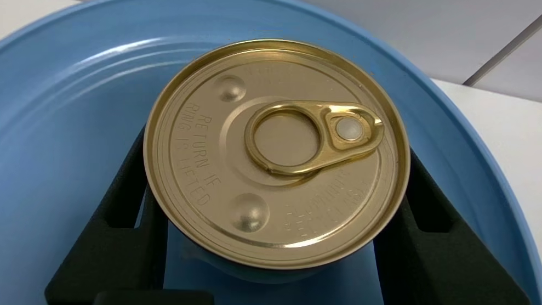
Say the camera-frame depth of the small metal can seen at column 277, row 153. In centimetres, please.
Close to 8.8 centimetres.

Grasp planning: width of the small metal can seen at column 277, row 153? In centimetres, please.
Close to 6.6 centimetres.

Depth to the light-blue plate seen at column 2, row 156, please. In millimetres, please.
The depth is 131 millimetres.

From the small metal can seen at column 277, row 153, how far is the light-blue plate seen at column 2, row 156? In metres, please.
Straight line: 0.105 metres.

